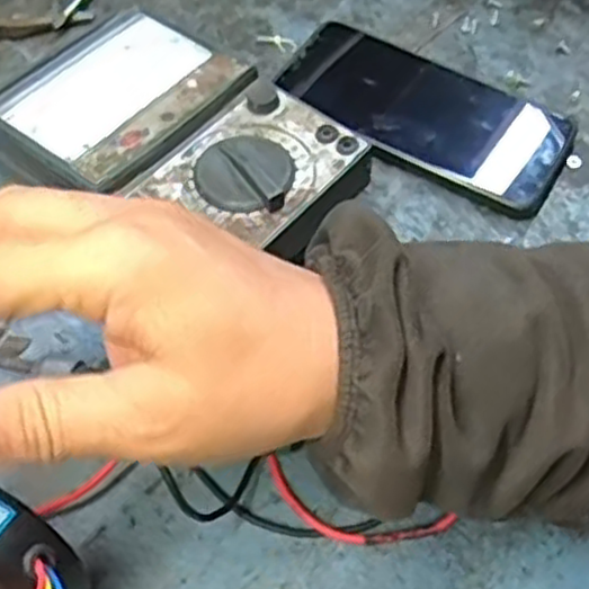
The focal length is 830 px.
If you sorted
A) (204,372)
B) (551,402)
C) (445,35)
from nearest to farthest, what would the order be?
(204,372) → (551,402) → (445,35)

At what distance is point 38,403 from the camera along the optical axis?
0.822 ft

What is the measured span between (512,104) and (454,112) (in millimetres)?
38

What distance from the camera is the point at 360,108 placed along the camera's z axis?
18.06 inches

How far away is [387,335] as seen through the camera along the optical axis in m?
0.257

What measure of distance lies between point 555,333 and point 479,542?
11.0 centimetres

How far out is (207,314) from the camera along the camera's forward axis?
252mm

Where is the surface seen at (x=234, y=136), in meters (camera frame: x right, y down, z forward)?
(-0.029, -0.077, 0.412)

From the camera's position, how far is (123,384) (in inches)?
9.91

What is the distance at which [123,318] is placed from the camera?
0.252 meters

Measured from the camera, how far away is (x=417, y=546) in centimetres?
34.1

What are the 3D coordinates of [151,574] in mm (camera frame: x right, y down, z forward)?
(-58, 114, 340)

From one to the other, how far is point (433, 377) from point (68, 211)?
5.20 inches

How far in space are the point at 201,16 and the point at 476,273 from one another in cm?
31.6

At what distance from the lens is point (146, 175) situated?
0.399 metres

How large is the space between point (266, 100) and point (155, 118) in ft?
0.183

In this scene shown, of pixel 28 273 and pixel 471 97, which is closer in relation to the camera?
pixel 28 273

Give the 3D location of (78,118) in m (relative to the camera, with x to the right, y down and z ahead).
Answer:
(-0.108, -0.088, 0.428)

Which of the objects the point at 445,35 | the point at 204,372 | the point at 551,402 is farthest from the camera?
the point at 445,35

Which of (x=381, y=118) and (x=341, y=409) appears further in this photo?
(x=381, y=118)

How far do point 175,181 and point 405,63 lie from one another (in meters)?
0.169

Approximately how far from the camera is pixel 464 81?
476 mm

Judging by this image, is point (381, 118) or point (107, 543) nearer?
point (107, 543)
